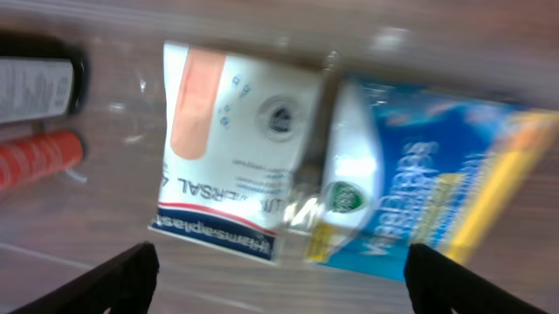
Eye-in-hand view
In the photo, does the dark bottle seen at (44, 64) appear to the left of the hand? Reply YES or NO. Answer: YES
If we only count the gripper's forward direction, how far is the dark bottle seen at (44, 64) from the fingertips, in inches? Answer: 4
